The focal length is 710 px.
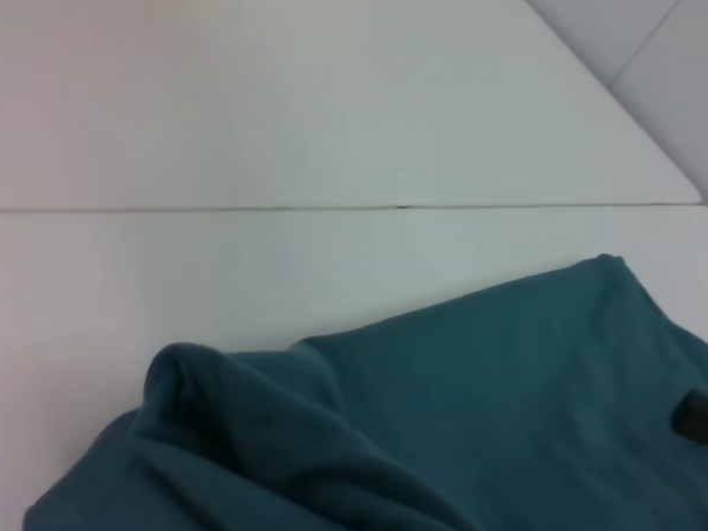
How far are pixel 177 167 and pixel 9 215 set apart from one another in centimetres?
10.9

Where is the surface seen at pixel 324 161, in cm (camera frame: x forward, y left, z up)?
(51.9, 2.2, 7.6)

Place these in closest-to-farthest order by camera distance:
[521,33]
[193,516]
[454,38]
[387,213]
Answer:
[193,516] → [387,213] → [454,38] → [521,33]

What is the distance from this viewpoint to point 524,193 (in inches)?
24.89

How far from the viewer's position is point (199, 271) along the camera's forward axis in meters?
0.391

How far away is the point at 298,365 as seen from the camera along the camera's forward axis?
366 mm

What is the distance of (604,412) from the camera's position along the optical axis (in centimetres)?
47.3

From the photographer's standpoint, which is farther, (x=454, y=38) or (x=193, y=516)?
(x=454, y=38)

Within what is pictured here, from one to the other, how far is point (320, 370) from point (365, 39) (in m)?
0.422

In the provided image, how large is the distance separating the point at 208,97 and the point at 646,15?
24.73 inches

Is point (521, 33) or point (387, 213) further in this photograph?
point (521, 33)

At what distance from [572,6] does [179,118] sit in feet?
2.258

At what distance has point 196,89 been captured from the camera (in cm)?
50.5

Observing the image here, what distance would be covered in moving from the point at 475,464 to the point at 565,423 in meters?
0.087

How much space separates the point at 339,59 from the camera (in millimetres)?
638

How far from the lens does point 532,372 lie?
1.529 ft

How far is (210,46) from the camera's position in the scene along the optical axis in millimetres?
551

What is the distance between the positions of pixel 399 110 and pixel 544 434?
0.314m

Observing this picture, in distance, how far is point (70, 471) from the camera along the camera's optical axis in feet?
0.933

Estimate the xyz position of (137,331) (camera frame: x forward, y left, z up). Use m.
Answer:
(0.347, 0.105, -0.032)

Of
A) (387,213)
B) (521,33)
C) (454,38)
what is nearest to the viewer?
(387,213)

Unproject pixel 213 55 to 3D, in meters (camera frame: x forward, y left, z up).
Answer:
(0.544, 0.107, 0.160)

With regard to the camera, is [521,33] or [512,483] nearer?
[512,483]
